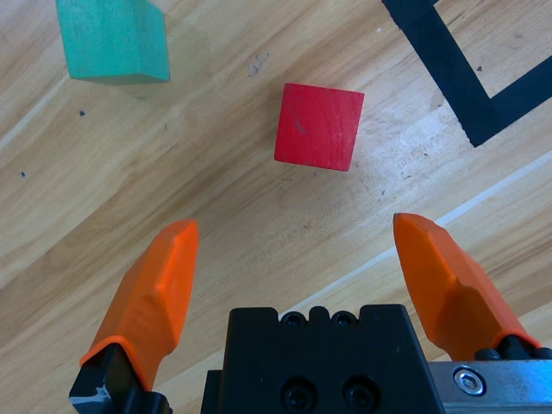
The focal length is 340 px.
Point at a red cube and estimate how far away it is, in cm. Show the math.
Position in the image: (318, 127)
Edges: (278, 121), (357, 132)
Apparent size = √((357 - 278)² + (132 - 121)²) = 80 px
Physical size ≈ 4.0 cm
Depth = focal length × physical size / apparent size = 340 × 4.0 / 80 = 17.0 cm
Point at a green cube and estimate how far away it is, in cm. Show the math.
Position in the image: (113, 39)
Edges: (63, 42), (166, 42)
Apparent size = 166 - 63 = 103 px
Physical size ≈ 5.5 cm
Depth = focal length × physical size / apparent size = 340 × 5.5 / 103 = 18.2 cm
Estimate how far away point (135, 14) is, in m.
0.168
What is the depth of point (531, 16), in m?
0.183
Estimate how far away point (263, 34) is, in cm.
20.0
